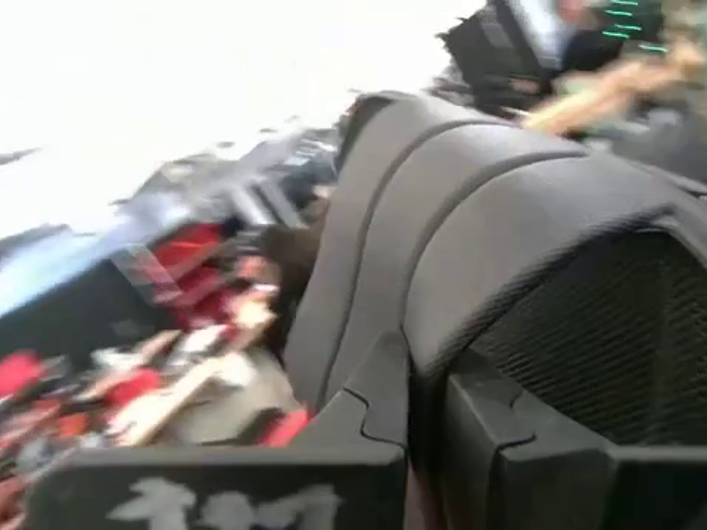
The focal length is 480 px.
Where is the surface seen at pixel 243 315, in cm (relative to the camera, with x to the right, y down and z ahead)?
(-68.7, 32.1, 302.6)

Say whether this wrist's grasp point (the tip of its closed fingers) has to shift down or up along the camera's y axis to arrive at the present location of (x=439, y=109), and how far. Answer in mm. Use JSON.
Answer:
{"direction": "up", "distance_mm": 64}

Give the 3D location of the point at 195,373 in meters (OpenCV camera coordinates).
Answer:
(-0.870, 0.598, 2.649)

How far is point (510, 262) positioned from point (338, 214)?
0.075m

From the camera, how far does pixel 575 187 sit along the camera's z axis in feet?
0.294

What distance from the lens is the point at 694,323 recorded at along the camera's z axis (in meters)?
0.091

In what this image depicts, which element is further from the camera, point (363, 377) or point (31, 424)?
point (31, 424)

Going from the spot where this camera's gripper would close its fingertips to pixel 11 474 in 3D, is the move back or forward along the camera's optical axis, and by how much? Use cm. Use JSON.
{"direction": "forward", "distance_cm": 178.2}

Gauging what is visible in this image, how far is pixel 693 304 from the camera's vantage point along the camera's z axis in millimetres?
91

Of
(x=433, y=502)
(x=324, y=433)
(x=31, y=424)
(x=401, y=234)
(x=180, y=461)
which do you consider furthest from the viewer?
(x=31, y=424)

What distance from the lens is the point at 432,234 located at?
103mm

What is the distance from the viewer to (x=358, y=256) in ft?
0.434

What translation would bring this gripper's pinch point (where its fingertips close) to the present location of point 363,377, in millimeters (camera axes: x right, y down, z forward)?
(-12, -1, -31)

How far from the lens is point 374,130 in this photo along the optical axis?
0.153m

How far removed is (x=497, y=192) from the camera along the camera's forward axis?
95mm

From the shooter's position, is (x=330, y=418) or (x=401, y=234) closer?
(x=330, y=418)

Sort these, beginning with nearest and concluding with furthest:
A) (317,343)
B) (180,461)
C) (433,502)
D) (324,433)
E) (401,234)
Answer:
(180,461), (324,433), (433,502), (401,234), (317,343)

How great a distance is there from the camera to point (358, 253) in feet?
0.436

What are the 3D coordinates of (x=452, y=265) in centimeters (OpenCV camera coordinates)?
(2.0, 0.0, 9.4)

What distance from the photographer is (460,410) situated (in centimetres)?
7.2

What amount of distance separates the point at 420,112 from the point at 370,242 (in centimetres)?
4.2

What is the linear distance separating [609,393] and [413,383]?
0.166 feet

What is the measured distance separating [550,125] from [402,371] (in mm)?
2421

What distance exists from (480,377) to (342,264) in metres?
0.070

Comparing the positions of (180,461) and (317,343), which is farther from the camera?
(317,343)

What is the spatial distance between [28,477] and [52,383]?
0.382 meters

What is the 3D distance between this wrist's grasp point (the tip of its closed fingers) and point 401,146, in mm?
58
